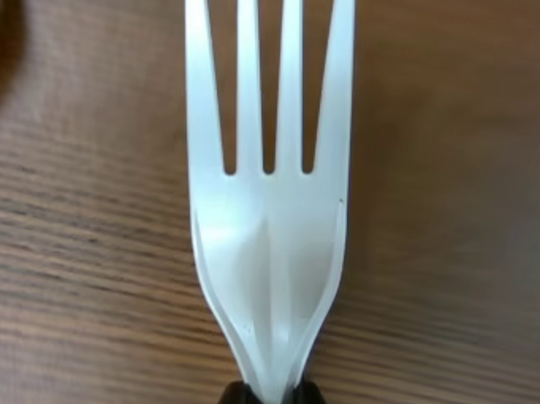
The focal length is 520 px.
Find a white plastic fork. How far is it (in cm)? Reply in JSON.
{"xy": [266, 216], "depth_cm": 10.6}
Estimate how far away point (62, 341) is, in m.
0.109
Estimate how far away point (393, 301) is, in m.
0.118
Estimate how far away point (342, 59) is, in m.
0.104
